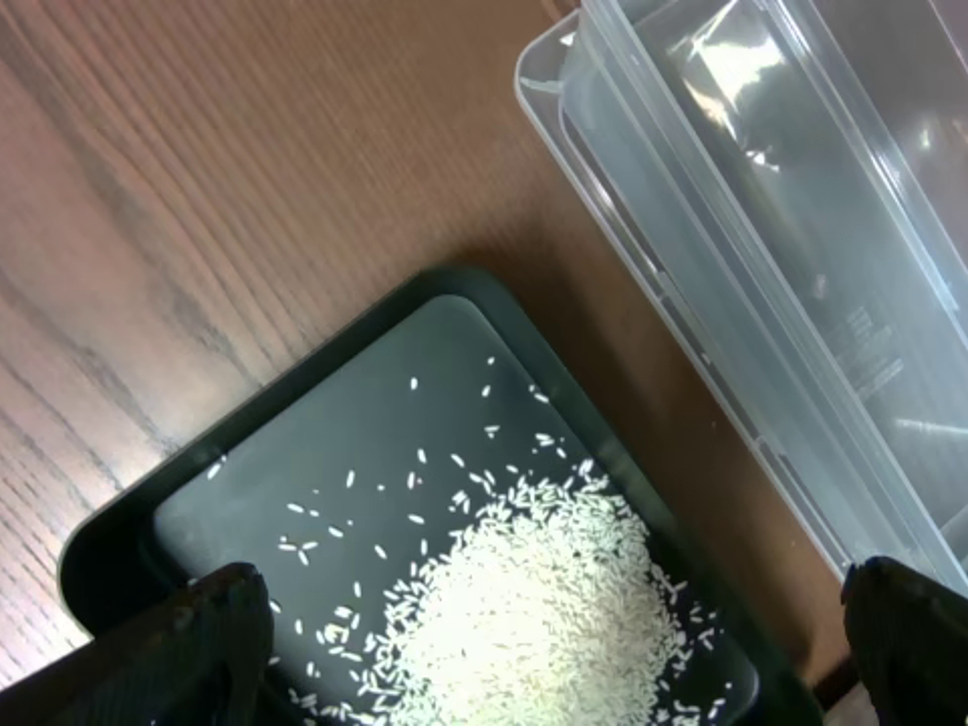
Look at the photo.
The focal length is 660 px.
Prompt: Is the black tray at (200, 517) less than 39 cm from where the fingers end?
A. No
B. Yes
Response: B

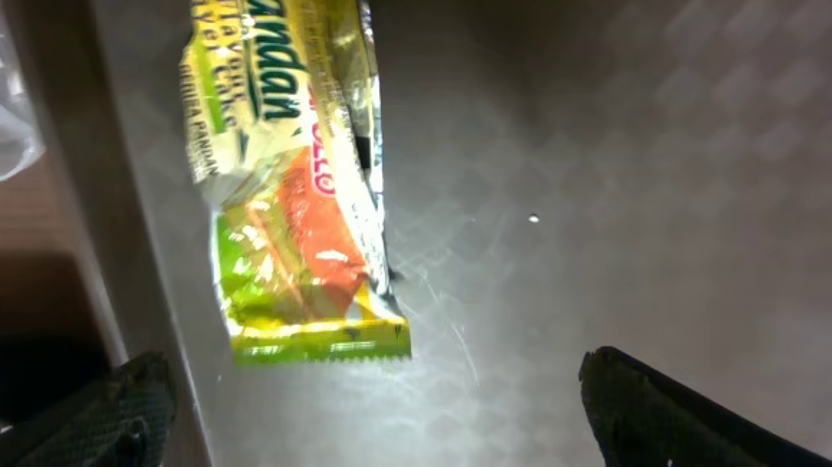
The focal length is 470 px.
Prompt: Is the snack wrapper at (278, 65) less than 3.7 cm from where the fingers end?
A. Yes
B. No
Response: B

